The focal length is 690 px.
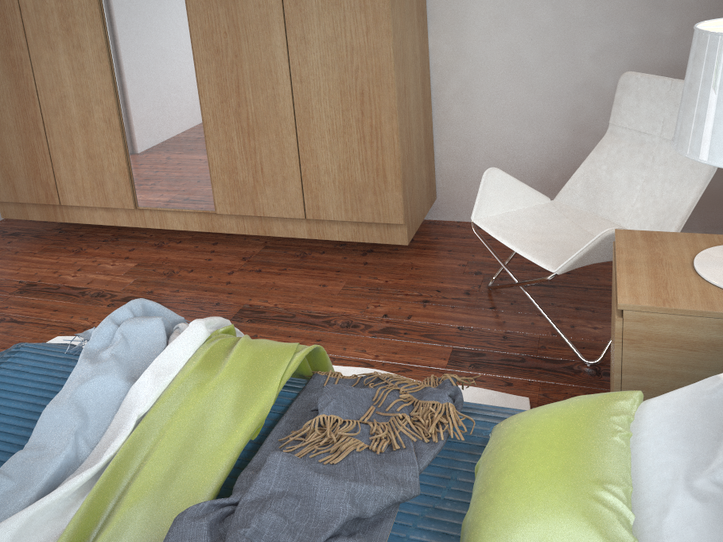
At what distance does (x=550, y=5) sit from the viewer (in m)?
2.84

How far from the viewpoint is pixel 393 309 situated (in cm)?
271

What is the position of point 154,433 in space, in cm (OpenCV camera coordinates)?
(-44, 34, 156)

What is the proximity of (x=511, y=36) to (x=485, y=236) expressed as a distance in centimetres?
92

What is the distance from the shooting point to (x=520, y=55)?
297 cm

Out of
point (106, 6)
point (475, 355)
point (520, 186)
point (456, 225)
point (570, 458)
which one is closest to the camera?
point (570, 458)

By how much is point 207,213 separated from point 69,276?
681mm

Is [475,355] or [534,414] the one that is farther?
[475,355]

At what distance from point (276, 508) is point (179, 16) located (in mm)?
2187

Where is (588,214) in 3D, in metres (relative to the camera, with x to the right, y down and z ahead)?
(0.86, -0.22, 2.65)

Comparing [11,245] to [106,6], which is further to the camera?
[11,245]

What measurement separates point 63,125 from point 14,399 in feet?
5.79

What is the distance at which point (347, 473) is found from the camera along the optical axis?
4.53ft

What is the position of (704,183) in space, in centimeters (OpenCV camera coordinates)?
(111, -28, 225)

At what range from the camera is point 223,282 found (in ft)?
9.93

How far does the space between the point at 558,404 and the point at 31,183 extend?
2.94 metres

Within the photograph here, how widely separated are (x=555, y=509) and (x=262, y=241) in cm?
243

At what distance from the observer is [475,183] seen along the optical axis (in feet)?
10.9

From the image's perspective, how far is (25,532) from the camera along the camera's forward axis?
1.36 m

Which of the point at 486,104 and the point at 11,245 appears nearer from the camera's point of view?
the point at 486,104

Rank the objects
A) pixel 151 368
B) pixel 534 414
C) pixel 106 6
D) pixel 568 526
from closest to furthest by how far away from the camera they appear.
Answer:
pixel 568 526, pixel 534 414, pixel 151 368, pixel 106 6

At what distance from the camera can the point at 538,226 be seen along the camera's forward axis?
8.43 feet

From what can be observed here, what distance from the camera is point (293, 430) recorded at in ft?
5.28
